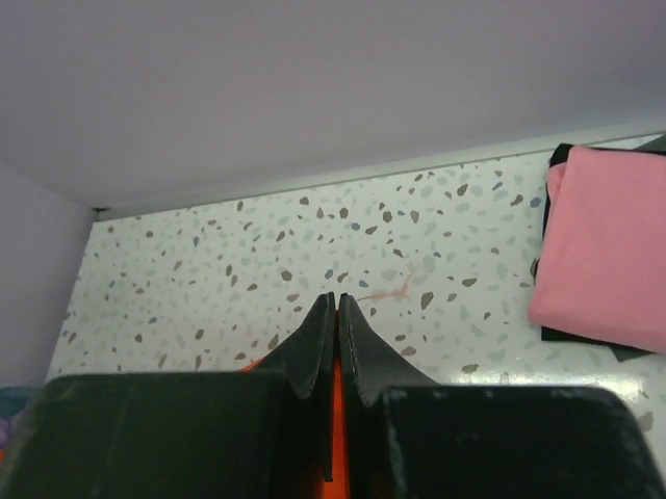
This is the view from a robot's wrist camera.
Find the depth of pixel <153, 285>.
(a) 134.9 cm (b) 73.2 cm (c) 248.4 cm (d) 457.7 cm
b
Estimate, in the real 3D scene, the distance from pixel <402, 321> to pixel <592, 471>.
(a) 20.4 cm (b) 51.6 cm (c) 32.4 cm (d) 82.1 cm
b
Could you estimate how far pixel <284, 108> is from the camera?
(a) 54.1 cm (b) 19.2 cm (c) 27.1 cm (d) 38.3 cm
a
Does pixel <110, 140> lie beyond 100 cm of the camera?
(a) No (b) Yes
a
